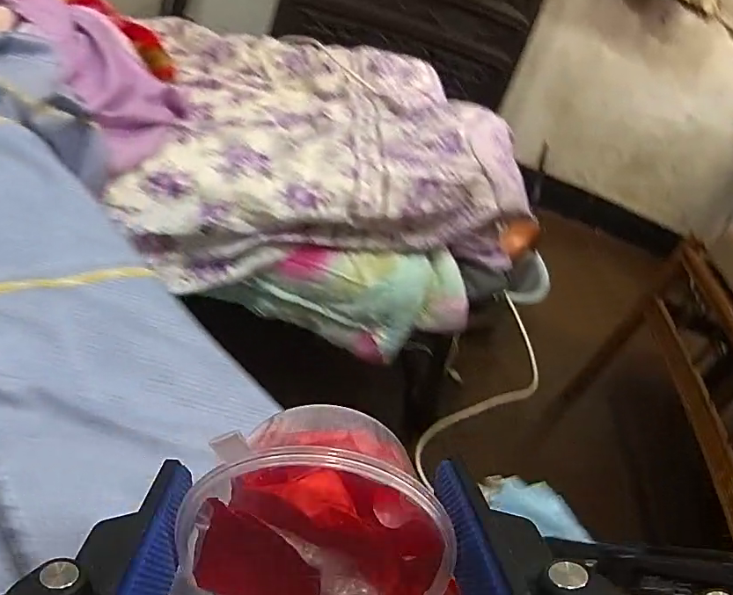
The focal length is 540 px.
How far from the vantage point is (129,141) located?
0.553 metres

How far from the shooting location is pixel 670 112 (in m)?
1.565

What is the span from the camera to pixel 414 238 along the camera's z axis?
0.634m

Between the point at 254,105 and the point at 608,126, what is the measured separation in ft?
4.210

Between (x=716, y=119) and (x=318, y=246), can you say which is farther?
(x=716, y=119)

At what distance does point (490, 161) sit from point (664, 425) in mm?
880

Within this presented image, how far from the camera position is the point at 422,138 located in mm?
631

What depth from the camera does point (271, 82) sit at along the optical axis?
923mm

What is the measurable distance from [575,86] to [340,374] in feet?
4.039

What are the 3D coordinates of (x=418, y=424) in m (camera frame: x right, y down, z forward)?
(0.088, 0.208, 0.880)

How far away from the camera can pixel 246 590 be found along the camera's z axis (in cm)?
9.9

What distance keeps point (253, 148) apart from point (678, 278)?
29.46 inches

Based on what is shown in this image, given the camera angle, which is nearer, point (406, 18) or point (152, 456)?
point (152, 456)

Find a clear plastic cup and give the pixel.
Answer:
(315, 536)

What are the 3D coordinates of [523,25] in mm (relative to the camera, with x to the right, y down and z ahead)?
(392, -665, 1169)

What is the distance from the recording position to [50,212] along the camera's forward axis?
0.227 meters

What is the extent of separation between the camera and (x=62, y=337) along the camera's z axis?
17.9cm

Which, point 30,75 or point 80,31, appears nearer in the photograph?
point 30,75
